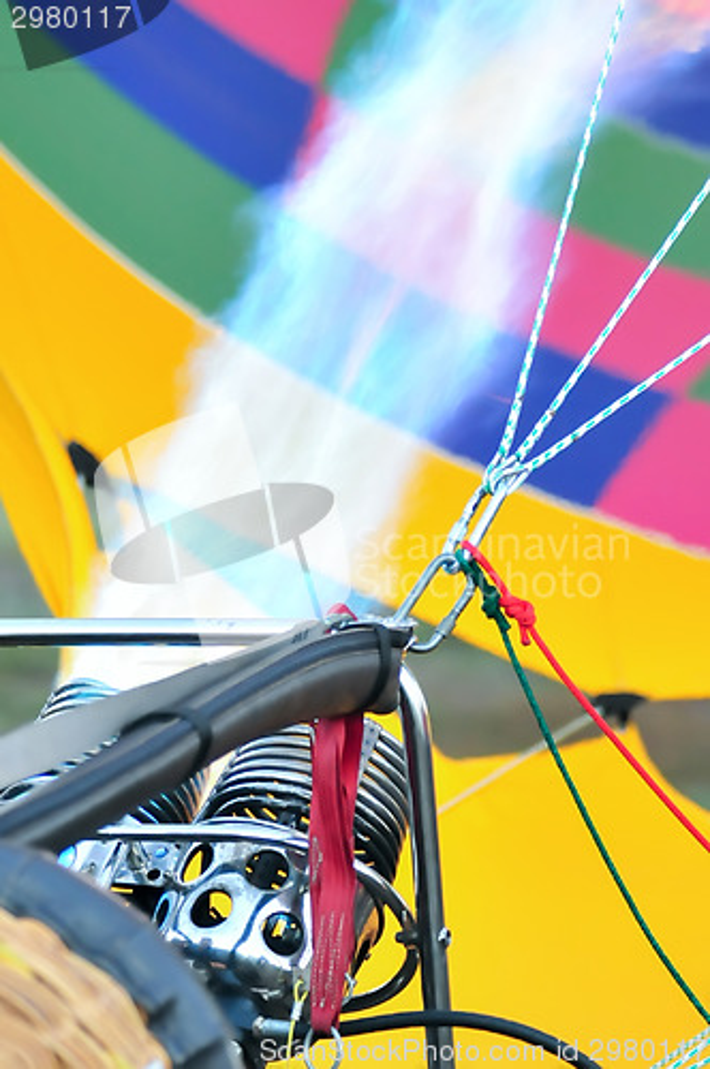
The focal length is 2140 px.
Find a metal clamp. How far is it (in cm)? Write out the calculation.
Pixel: (422, 589)
Opposite edges: (418, 653), (452, 554)
Size in pixels = √((452 - 418)² + (653 - 554)²) = 105 px
Actual size ≈ 10.7 cm
Depth = focal length × actual size / size in pixels = 2140 × 10.7 / 105 = 218.1 cm
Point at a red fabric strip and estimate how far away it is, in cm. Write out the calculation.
Pixel: (334, 864)
Opposite edges: (326, 1031), (338, 719)
Size in pixels = √((338 - 326)² + (1031 - 719)²) = 312 px
Actual size ≈ 30.8 cm
Depth = focal length × actual size / size in pixels = 2140 × 30.8 / 312 = 211.3 cm
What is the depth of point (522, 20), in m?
3.315
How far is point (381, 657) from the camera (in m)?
2.094
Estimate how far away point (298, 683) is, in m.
1.944
